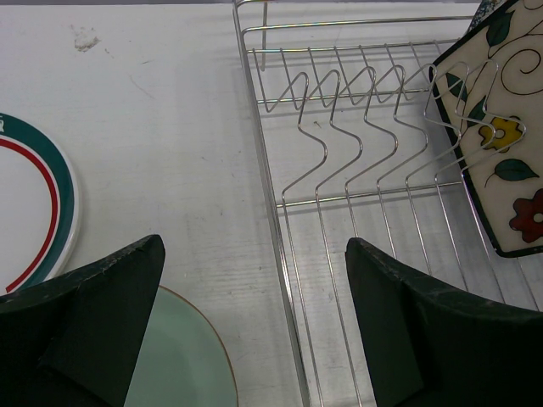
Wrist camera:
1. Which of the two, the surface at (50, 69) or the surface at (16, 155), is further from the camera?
the surface at (50, 69)
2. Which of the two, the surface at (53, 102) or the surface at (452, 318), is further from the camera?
the surface at (53, 102)
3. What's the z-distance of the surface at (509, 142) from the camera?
29.3 cm
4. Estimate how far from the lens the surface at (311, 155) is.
34.4 cm
